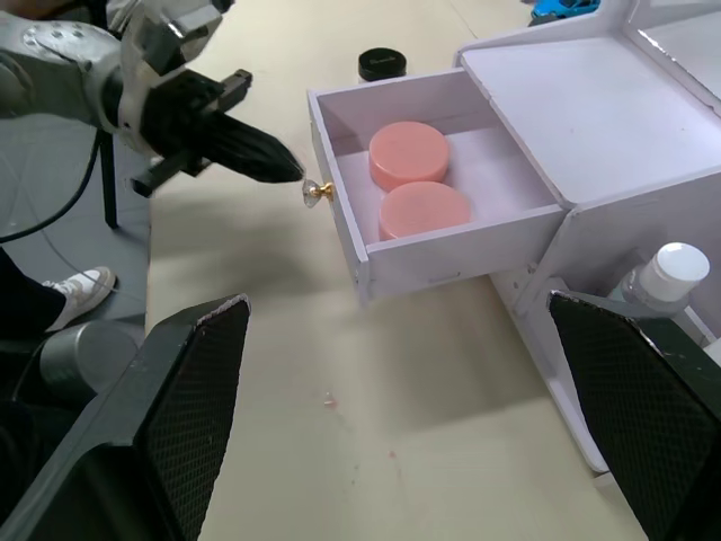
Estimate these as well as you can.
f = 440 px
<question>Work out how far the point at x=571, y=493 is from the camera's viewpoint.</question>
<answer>The camera is 25.6 cm from the point at x=571, y=493.</answer>
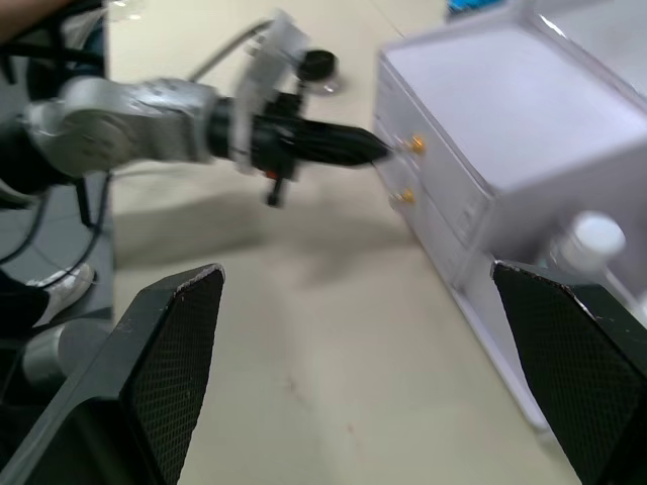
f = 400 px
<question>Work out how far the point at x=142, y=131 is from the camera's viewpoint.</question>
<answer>The camera is 28.8 cm from the point at x=142, y=131.</answer>
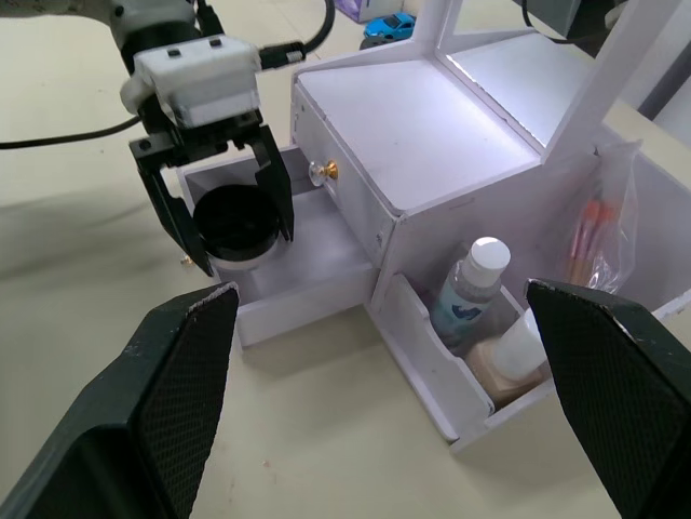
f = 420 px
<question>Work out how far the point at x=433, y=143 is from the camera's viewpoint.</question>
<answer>The camera is 29.2 cm from the point at x=433, y=143.</answer>
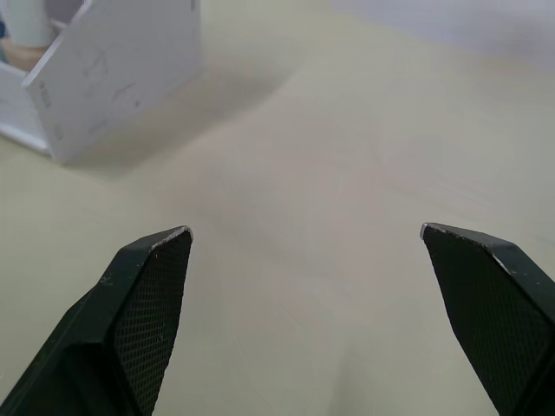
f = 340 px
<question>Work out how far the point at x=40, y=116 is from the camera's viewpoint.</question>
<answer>The camera is 22.1 cm from the point at x=40, y=116.</answer>
